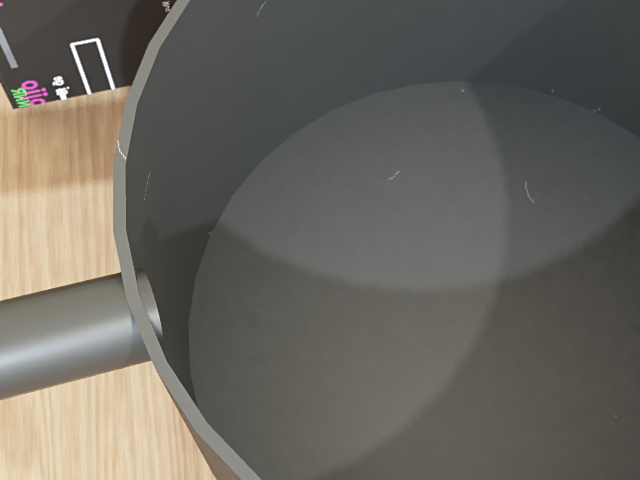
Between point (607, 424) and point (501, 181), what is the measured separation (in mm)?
90

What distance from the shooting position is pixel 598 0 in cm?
35.0

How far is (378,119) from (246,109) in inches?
2.43

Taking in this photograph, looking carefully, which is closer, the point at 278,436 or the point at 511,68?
the point at 278,436

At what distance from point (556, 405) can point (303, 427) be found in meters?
0.081

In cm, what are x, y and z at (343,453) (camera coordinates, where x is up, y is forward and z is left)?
(-6.7, 34.9, -0.7)

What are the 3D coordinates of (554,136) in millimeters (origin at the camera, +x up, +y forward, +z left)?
(37, 395, -83)

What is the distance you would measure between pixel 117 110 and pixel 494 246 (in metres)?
0.144

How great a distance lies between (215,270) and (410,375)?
7.4 centimetres

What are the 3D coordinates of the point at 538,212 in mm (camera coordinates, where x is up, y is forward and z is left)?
(9, 383, -75)

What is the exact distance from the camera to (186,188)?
1.101 feet

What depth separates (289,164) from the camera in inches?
15.39

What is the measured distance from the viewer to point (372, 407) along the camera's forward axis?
355mm

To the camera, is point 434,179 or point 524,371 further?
point 434,179

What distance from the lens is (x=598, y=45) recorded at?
0.368m

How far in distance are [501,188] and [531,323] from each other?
50mm

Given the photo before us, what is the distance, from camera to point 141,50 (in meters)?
0.390

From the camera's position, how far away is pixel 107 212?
1.276ft

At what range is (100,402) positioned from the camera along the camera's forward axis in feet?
1.185

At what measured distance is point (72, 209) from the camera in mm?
389
